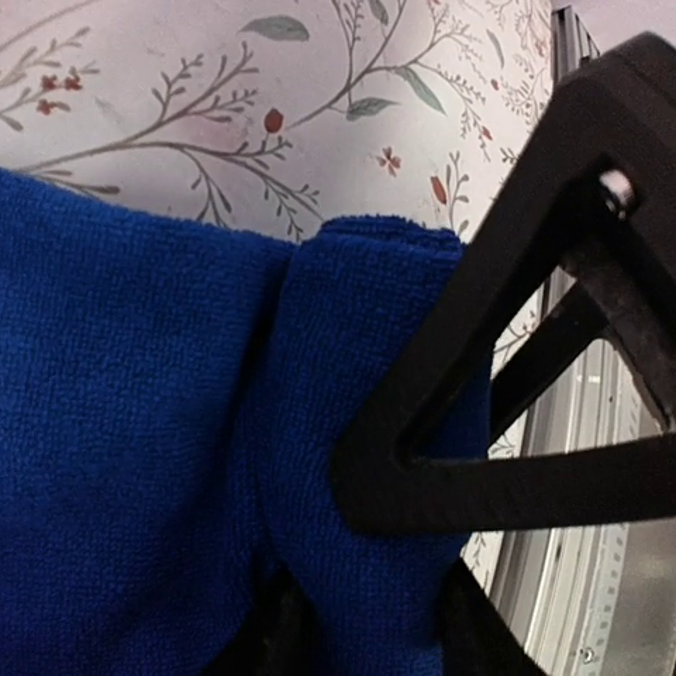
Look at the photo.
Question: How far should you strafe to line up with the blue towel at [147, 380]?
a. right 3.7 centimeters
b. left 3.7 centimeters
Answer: b

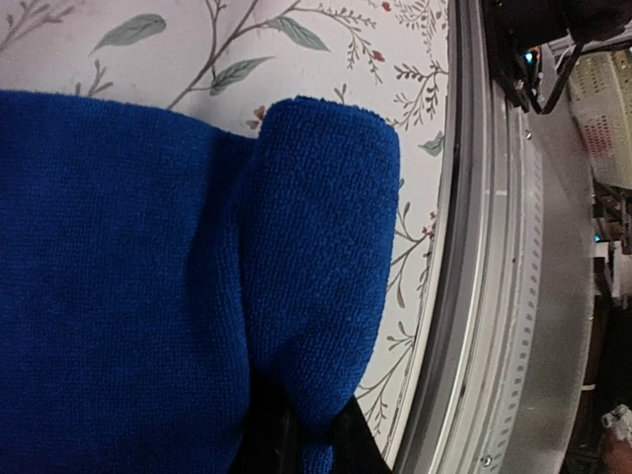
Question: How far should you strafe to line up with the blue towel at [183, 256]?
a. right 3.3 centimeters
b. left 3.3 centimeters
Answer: b

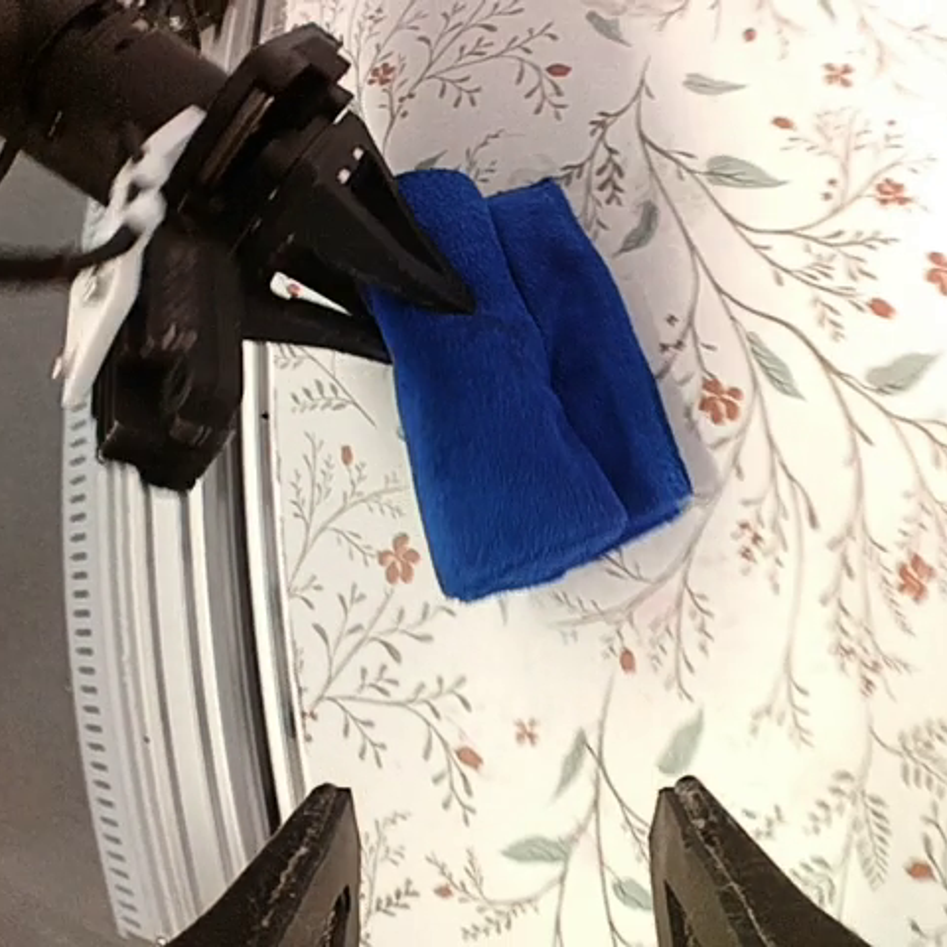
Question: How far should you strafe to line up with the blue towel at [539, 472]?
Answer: right 1.1 centimeters

